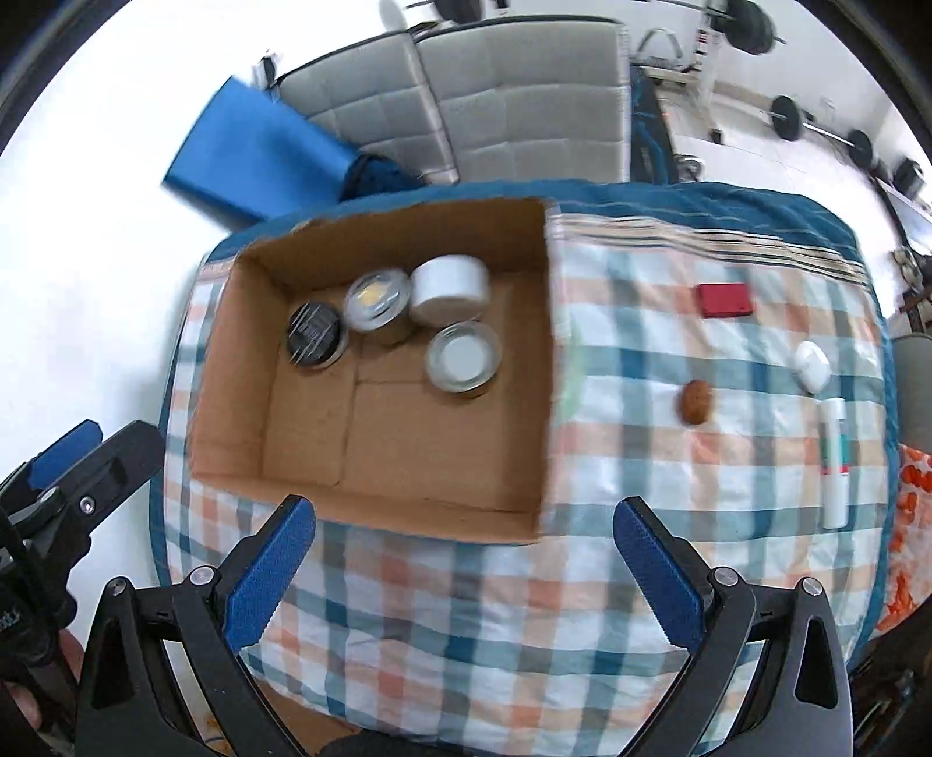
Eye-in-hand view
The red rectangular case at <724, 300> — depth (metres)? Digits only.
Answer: 0.296
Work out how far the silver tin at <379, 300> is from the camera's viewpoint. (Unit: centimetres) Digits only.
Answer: 33.6
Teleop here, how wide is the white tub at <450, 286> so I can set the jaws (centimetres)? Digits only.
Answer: 7.4
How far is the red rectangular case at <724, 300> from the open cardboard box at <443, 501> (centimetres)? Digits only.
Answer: 36.1
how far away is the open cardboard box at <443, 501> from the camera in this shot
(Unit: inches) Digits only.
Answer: 13.1
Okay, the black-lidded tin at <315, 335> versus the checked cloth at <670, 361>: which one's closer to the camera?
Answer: checked cloth
